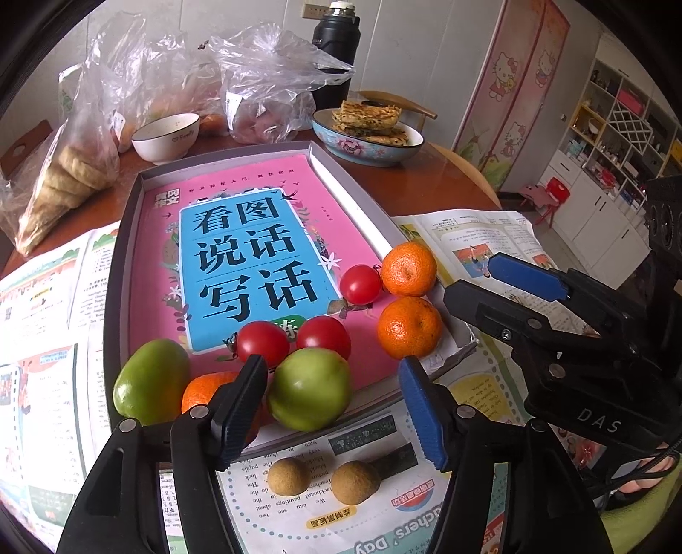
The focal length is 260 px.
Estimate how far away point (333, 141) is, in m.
0.33
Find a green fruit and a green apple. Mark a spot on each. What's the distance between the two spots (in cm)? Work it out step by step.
Green fruit: at (150, 385), depth ≈ 9.9 cm
Green apple: at (309, 393), depth ≈ 10.8 cm
Difference across the image ≈ 7.9 cm
Depth difference = 10.8 - 9.9 = 0.9 cm
Distance = √(difference across the image² + depth difference²) = √(7.9² + 0.9²) = 8.0 cm
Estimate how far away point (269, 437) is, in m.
0.13
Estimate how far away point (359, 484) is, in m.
0.11
